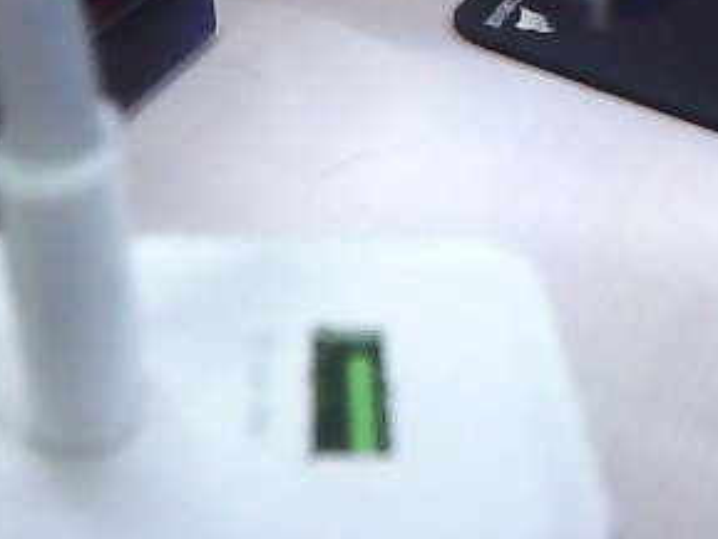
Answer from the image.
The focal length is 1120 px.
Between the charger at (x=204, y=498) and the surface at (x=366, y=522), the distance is 0.9cm.
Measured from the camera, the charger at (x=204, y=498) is 5.9cm away.
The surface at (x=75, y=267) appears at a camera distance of 5.9cm.
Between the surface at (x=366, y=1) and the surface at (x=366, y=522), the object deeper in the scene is the surface at (x=366, y=1).
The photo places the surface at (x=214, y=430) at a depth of 6.3cm.
